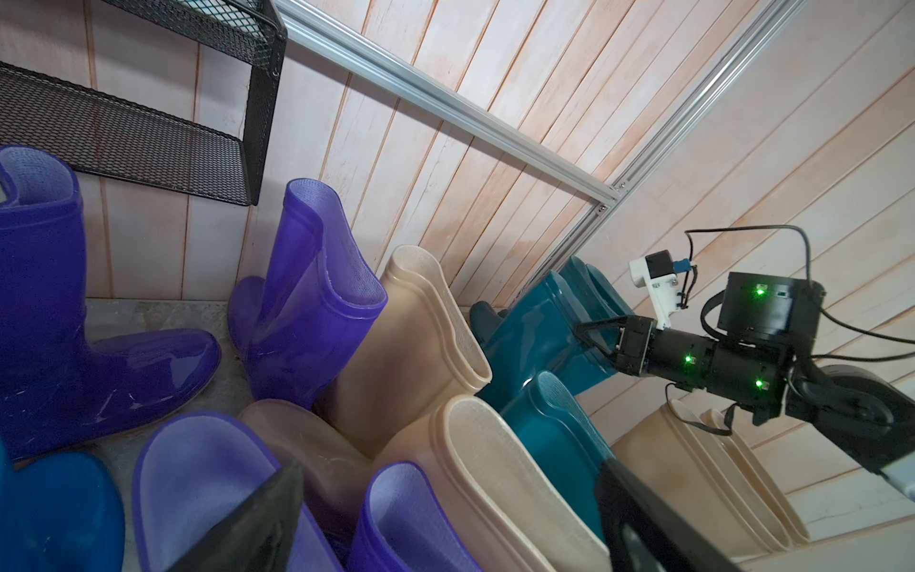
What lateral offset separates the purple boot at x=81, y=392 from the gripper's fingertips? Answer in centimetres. Left: 32.5 cm
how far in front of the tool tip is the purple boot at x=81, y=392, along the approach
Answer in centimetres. 15.2 cm
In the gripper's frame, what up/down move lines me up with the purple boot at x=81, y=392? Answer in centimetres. Down: 11.2 cm
